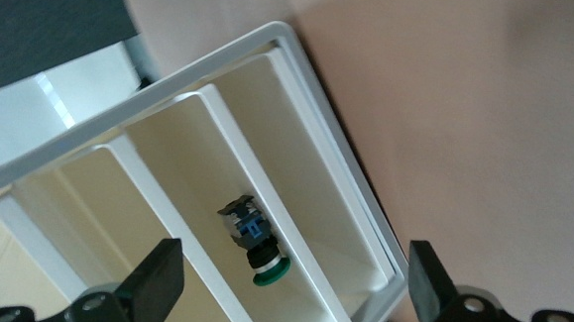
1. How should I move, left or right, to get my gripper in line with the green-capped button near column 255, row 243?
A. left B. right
A.
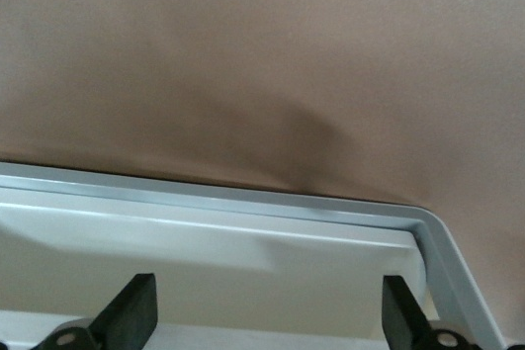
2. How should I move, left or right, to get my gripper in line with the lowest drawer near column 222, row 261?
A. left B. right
A.
